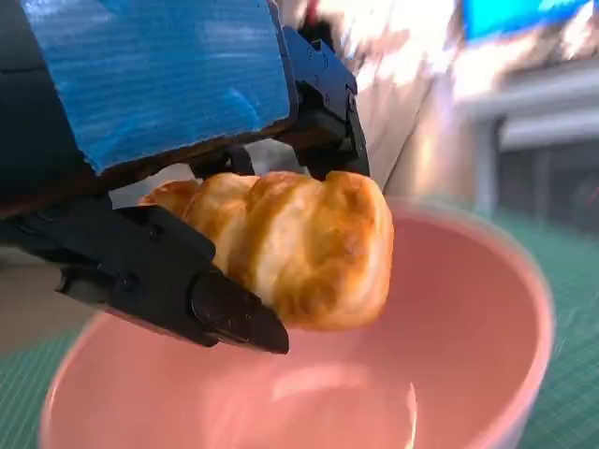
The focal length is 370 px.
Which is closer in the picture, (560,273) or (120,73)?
(120,73)

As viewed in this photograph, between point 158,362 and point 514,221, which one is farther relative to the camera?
point 514,221

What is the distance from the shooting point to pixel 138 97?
0.06 m

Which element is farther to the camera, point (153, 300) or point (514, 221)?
point (514, 221)

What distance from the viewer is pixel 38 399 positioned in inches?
11.35

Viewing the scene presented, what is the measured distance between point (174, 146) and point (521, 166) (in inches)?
48.58

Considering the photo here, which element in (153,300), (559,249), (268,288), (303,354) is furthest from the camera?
(559,249)

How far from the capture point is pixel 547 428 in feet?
0.59

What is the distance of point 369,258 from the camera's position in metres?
0.11

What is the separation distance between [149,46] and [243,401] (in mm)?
208

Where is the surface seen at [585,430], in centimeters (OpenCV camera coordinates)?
(13.7, 9.8, 17.4)

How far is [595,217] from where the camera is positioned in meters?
1.07

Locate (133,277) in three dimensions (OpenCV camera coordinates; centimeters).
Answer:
(-3.5, 1.1, 7.7)

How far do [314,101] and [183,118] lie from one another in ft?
0.19

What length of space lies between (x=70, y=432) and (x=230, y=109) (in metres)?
0.13

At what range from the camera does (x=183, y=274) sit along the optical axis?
8.8 cm

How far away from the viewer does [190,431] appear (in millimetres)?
188

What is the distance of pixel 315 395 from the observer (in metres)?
0.22

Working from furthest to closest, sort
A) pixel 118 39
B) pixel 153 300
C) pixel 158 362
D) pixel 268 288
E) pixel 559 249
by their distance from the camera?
pixel 559 249 > pixel 158 362 > pixel 268 288 > pixel 153 300 > pixel 118 39

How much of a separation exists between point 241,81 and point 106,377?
0.497ft

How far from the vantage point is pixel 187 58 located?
0.199ft

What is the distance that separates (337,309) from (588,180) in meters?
1.24

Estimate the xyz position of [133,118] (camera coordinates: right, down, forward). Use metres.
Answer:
(-0.026, -0.017, 0.057)
